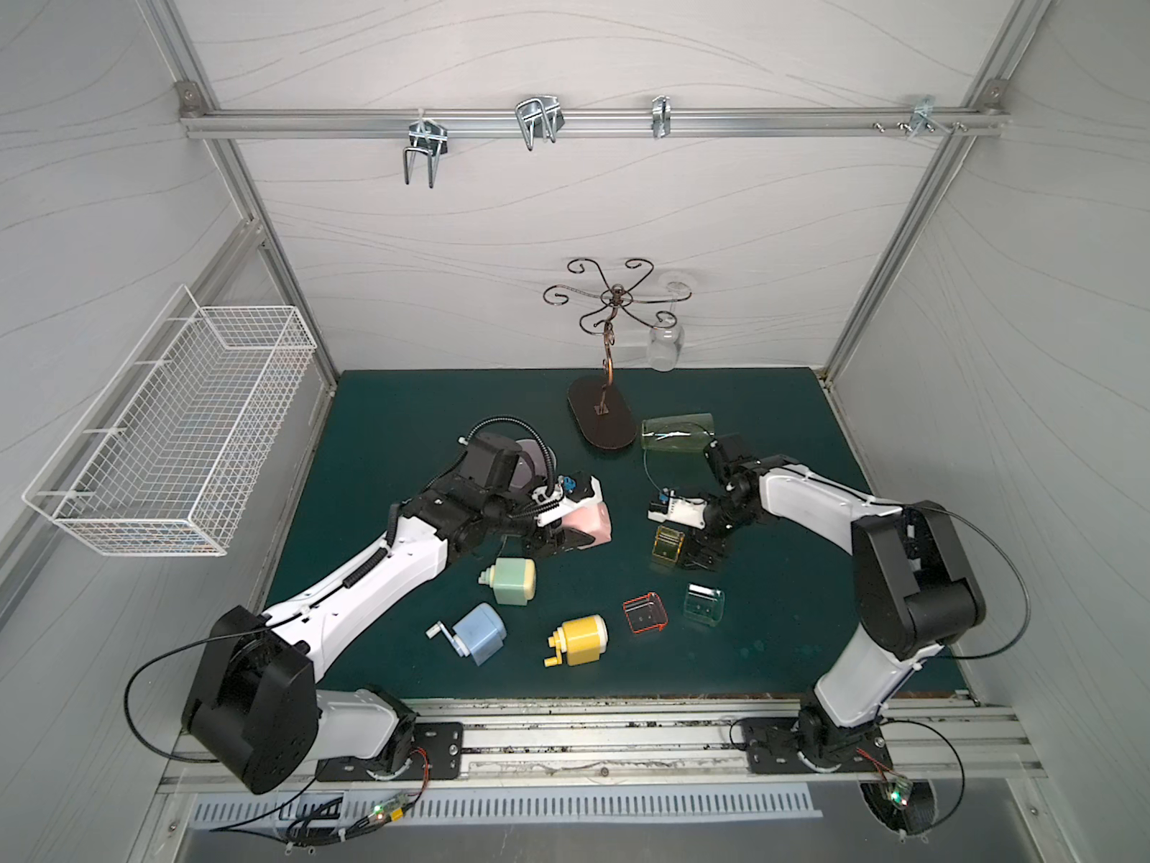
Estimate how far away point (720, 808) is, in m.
0.712
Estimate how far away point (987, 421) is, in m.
0.829
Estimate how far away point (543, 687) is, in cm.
81.1
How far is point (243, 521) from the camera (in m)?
0.637
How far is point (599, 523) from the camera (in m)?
0.743
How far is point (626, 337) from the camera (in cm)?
98.9
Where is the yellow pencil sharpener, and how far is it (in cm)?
(578, 640), 77.4 cm
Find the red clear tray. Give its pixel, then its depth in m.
(646, 613), 0.879 m
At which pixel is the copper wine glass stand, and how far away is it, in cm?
(601, 405), 114.2 cm
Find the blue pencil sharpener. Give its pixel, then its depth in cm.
(481, 633), 78.4 cm
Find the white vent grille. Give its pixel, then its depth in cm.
(445, 807), 71.2 cm
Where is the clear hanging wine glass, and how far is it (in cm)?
(665, 340), 100.6 cm
